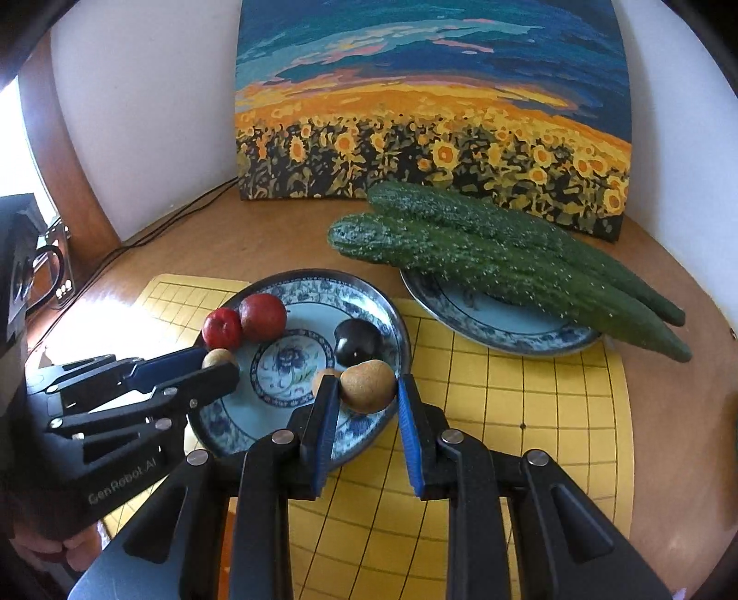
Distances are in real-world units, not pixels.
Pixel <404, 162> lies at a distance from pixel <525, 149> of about 13.0 centimeters.
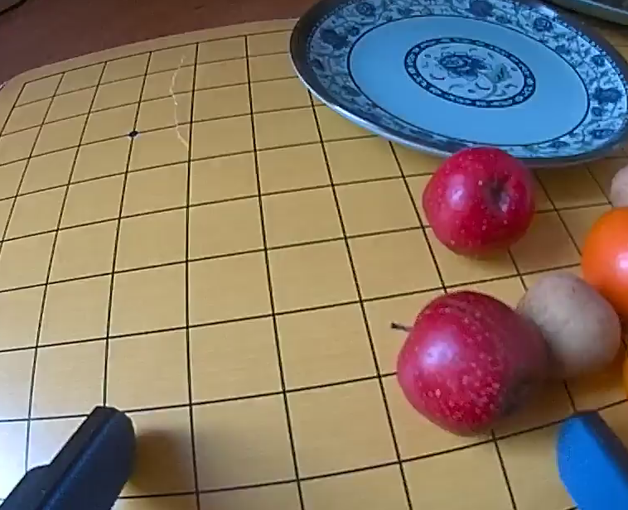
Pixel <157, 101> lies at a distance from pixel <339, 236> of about 10.7 centimeters.
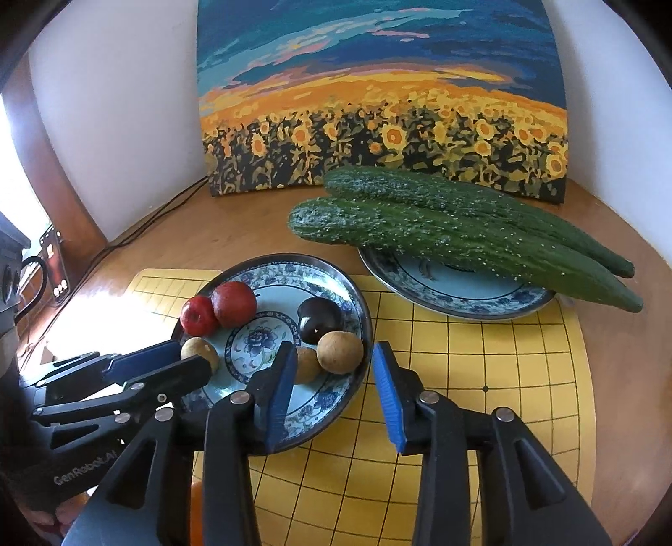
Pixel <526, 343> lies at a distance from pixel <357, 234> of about 13.5 centimeters.
